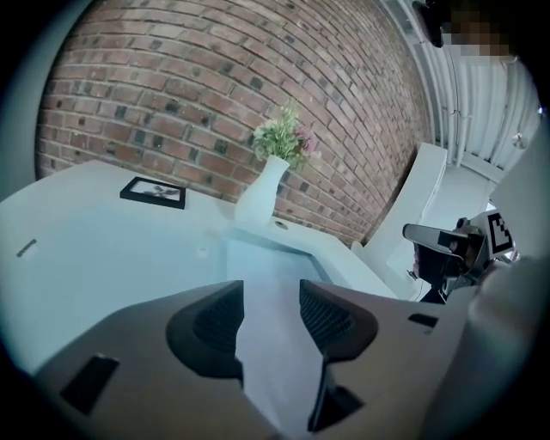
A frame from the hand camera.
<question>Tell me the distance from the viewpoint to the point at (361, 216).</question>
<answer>92.6 centimetres</answer>
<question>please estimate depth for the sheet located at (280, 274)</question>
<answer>22.8 centimetres</answer>
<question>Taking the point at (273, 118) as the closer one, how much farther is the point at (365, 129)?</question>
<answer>14.6 centimetres</answer>
